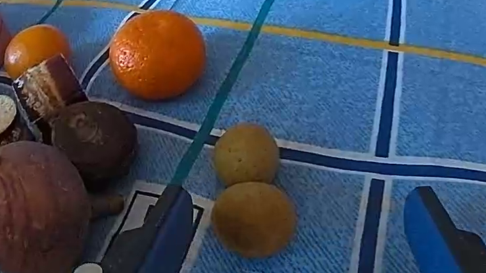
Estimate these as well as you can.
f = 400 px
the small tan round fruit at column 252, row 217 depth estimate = 0.13 meters
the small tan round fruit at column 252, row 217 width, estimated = 0.03 meters
